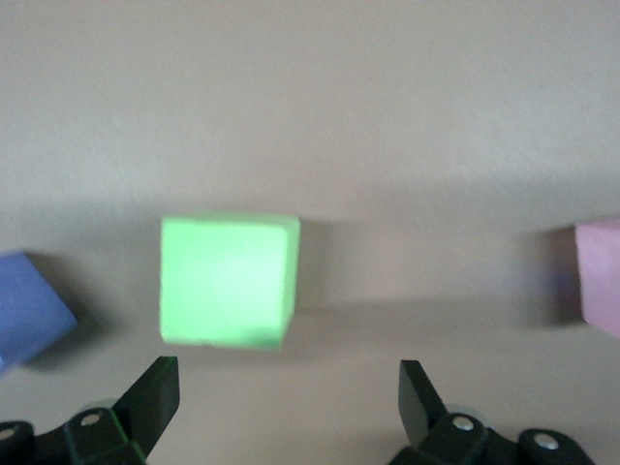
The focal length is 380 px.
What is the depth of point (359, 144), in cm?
22.5
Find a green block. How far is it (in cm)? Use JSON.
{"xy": [229, 263], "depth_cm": 17.7}
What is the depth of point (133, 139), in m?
0.23
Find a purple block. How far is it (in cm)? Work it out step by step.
Position in the image: (597, 237)
Opposite edges: (597, 223), (597, 326)
Size in the image = 326 - 223 = 103 px
True size ≈ 6.0 cm
Distance from the camera = focal length · true size / size in the image = 380 · 6.0 / 103 = 22.1 cm
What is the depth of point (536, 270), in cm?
23.0
